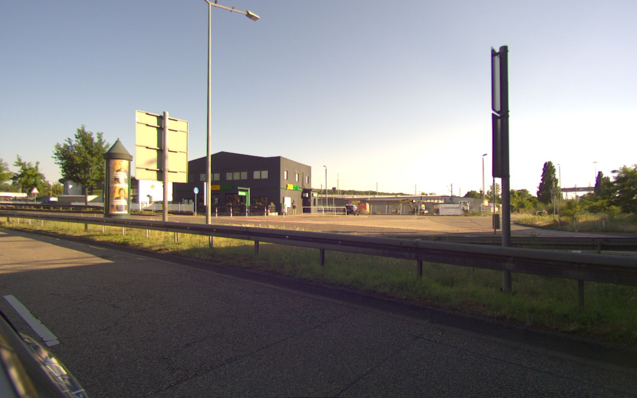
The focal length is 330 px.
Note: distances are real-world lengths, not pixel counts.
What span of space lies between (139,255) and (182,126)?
8980 millimetres

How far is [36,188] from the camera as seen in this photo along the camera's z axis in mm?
44448

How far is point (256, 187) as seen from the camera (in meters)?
43.2

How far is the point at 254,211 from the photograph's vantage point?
3994cm

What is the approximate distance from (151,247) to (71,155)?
37446 millimetres

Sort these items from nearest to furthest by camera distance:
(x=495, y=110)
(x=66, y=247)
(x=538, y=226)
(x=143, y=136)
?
(x=495, y=110)
(x=66, y=247)
(x=143, y=136)
(x=538, y=226)

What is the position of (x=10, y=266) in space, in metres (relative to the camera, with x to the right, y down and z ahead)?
(-7.17, 1.58, 7.84)

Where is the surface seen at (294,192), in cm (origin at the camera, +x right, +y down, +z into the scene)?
(-272, -75, 4599)

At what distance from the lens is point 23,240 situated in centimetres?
1366

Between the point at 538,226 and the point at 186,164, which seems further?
the point at 538,226

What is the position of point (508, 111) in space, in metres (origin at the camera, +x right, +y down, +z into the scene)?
(2.78, -1.20, 4.73)

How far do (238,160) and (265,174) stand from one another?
4.64 meters

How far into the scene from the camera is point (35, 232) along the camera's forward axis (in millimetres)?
16230

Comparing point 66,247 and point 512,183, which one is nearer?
point 512,183

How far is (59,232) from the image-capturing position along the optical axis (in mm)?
15539

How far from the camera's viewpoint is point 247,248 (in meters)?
8.59

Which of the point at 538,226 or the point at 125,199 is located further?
the point at 538,226

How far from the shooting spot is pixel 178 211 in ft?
120

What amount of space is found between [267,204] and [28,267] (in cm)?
3878

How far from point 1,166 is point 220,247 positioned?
3602 centimetres

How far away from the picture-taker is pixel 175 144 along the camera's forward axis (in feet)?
53.2

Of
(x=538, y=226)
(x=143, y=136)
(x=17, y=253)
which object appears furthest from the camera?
(x=538, y=226)

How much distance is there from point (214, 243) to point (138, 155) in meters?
7.87
